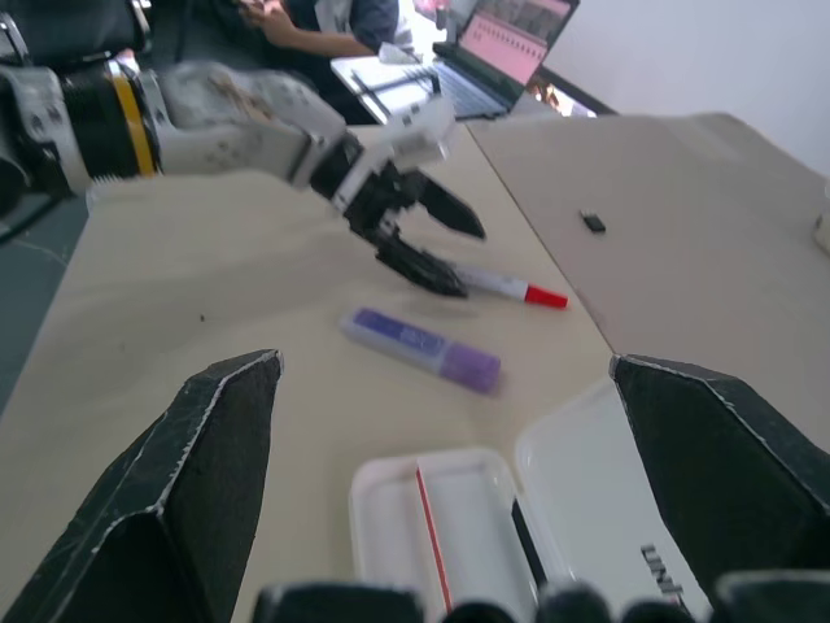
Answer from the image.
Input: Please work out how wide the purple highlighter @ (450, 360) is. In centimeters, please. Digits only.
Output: 2.3
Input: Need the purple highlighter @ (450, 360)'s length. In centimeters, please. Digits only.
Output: 10.9
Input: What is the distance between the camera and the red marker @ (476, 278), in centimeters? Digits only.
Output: 40.2
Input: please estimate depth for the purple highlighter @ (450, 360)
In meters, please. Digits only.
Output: 0.332
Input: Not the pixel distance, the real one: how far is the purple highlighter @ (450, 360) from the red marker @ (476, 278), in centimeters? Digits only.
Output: 9.4
